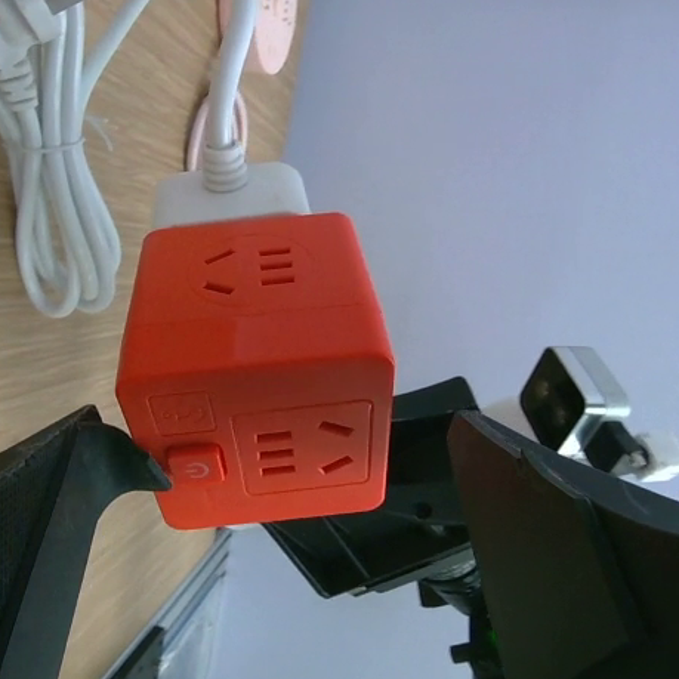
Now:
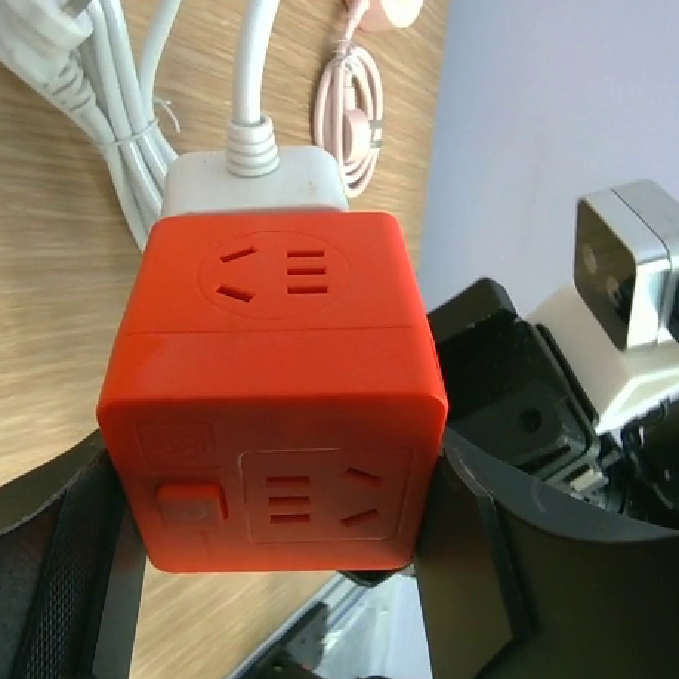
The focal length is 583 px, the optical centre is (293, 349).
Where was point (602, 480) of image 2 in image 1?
hidden
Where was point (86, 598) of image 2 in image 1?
on the gripper
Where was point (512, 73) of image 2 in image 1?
[351, 126]
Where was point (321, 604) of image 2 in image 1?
[157, 628]
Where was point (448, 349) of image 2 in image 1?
hidden
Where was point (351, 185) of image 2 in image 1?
hidden
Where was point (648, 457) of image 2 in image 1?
hidden
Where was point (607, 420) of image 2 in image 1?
hidden
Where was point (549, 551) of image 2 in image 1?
on the gripper
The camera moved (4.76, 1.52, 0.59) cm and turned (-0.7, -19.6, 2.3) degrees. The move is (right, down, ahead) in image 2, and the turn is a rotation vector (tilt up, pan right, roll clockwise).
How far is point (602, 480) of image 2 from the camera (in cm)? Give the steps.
Same point in image 1: hidden, so can't triangulate
Estimated depth ≈ 18.6 cm
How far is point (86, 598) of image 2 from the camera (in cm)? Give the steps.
Same point in image 1: it moves with the camera, so can't triangulate
Estimated depth ≈ 9.1 cm
